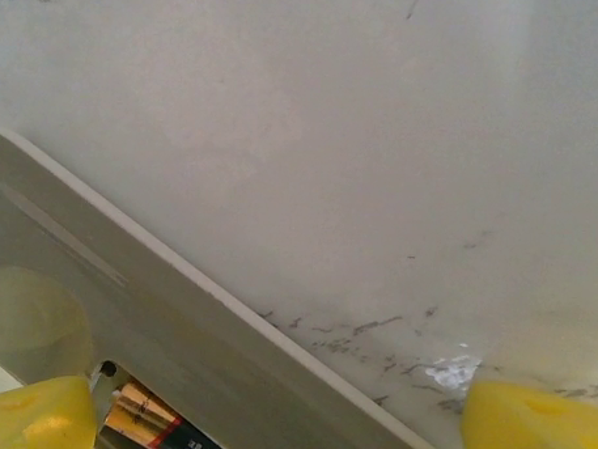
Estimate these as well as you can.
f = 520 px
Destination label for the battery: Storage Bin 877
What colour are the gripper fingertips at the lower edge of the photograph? Yellow
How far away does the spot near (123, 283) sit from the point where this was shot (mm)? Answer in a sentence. I'd say 92 millimeters.
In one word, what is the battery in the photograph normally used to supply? Electricity
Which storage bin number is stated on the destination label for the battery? The destination label states storage bin number 877.
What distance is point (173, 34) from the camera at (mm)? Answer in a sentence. It's roughly 90 millimeters from the lens.
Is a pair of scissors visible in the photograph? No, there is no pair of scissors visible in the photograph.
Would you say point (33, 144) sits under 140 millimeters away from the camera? Yes
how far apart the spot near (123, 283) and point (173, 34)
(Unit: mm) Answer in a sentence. That's roughly 46 millimeters.
